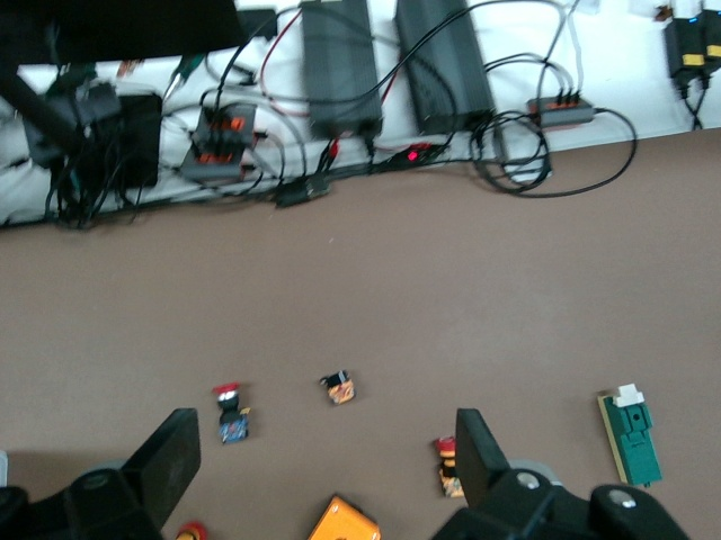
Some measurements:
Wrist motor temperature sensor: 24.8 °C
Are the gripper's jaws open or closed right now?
Open
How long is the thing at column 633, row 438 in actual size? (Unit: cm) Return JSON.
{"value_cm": 13}
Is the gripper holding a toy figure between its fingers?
No, the gripper isn't holding anything.
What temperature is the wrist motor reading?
24.8 °C
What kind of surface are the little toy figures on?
They are on a plain, smooth brownish surface.
